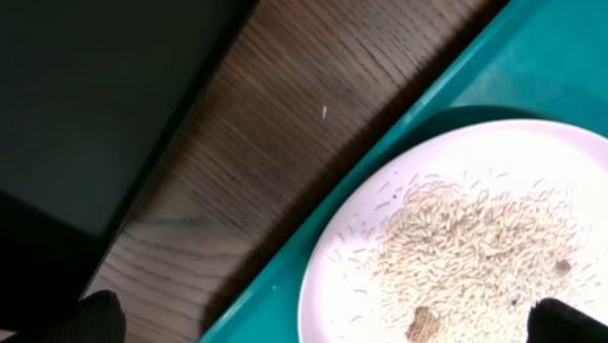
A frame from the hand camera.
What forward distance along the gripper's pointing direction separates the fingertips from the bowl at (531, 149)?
The bowl at (531, 149) lies ahead of the gripper tips, along the gripper axis, by 102 mm.

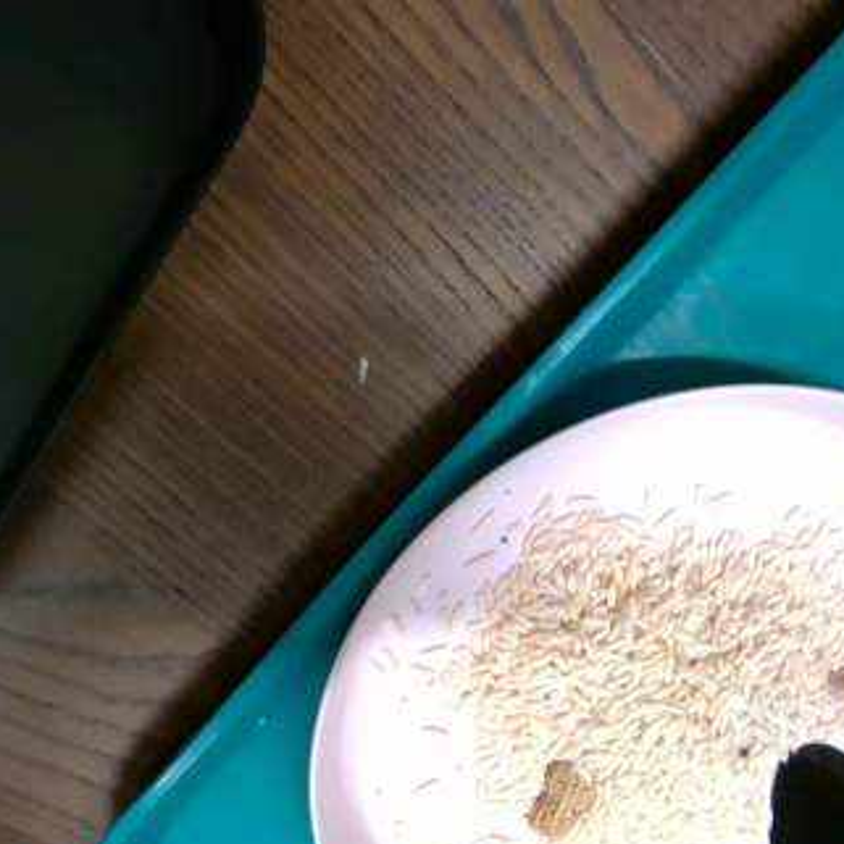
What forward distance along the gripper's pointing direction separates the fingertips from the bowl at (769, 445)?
The bowl at (769, 445) lies ahead of the gripper tips, along the gripper axis, by 102 mm.

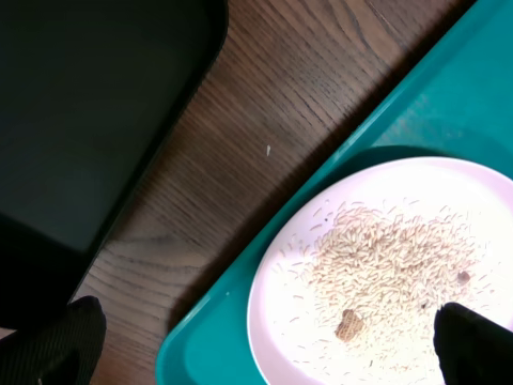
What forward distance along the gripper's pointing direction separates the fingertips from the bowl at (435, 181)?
The bowl at (435, 181) lies ahead of the gripper tips, along the gripper axis, by 102 mm.

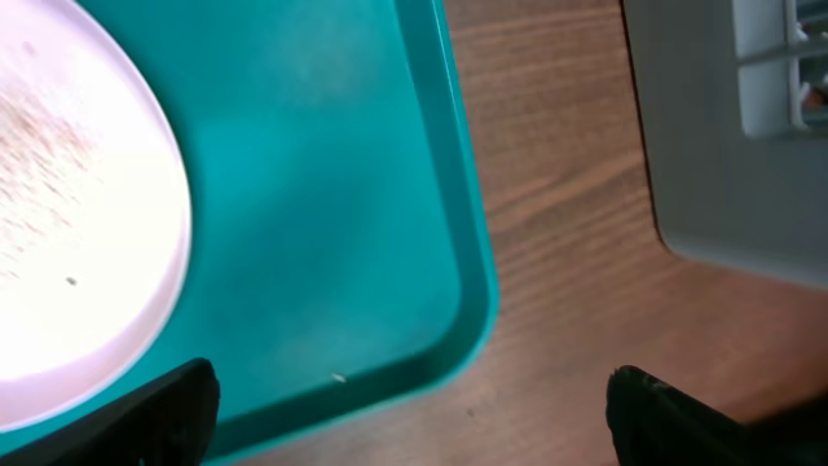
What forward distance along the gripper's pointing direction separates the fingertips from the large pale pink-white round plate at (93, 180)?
The large pale pink-white round plate at (93, 180) lies ahead of the gripper tips, along the gripper axis, by 86 mm.

